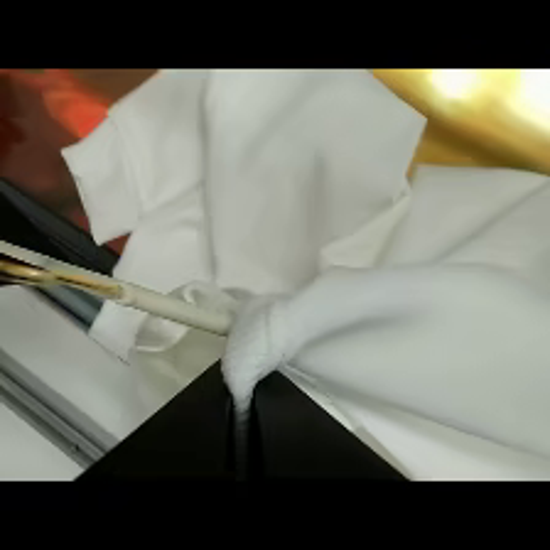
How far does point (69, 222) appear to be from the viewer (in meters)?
0.520

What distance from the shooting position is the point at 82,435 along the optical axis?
528 millimetres

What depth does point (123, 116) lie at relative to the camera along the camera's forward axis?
48.6 cm

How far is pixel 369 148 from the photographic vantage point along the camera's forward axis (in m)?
0.408

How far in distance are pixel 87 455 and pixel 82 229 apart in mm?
210

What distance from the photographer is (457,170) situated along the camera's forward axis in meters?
0.405

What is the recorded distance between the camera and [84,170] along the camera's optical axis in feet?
1.619

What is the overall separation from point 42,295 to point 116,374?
10.9 cm

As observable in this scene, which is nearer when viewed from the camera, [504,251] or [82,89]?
[504,251]

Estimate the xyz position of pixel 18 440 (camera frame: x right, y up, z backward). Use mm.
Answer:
(-215, -133, -551)

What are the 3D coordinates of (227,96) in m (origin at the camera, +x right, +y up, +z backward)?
(-0.009, 0.164, -0.443)

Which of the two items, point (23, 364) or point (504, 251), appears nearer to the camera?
point (504, 251)

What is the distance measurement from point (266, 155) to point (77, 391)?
281 mm

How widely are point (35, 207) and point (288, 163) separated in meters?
0.256

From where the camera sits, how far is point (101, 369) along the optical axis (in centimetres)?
52.2

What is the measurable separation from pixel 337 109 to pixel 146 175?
0.540 ft

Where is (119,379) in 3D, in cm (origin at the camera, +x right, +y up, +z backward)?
(-11.0, -6.8, -51.6)

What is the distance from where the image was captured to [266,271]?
431 millimetres

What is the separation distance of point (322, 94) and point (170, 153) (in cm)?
13.1

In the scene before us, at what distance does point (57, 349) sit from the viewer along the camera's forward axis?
0.538 m
